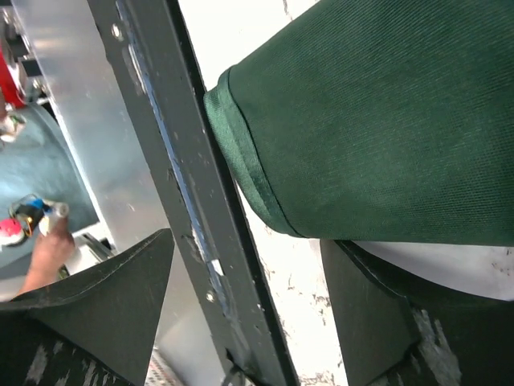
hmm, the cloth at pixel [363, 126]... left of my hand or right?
right
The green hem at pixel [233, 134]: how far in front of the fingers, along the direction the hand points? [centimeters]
2.0
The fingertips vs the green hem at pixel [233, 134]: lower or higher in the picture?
lower
